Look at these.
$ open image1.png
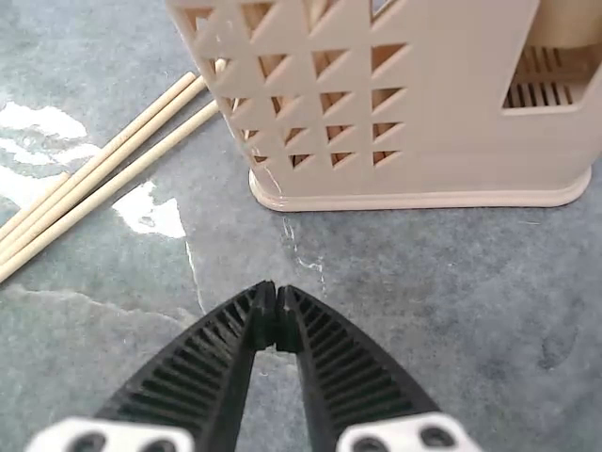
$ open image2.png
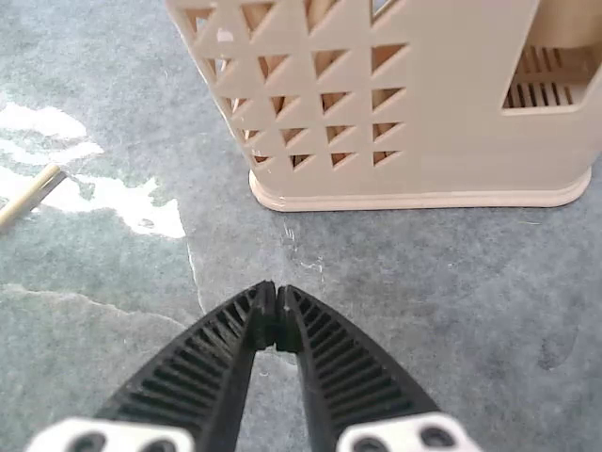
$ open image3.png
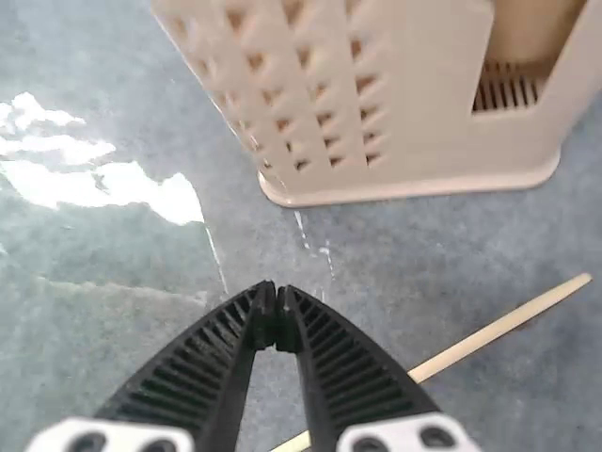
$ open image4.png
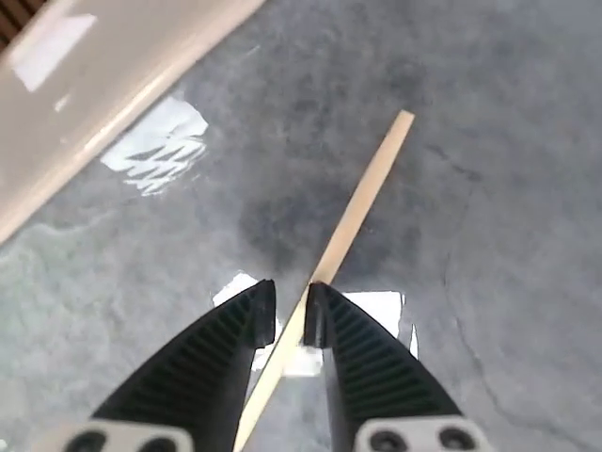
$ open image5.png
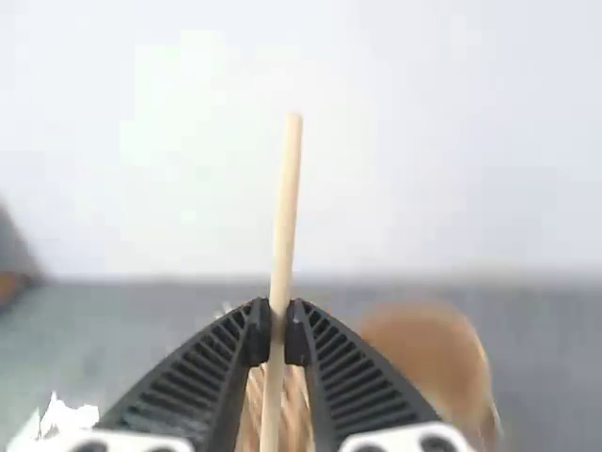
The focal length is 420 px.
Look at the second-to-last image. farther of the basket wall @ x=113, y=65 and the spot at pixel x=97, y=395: the spot at pixel x=97, y=395
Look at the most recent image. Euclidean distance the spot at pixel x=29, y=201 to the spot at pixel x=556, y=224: 68 centimeters
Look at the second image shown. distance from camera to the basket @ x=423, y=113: 13 centimeters
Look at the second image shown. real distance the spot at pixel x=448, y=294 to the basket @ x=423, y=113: 7 centimeters
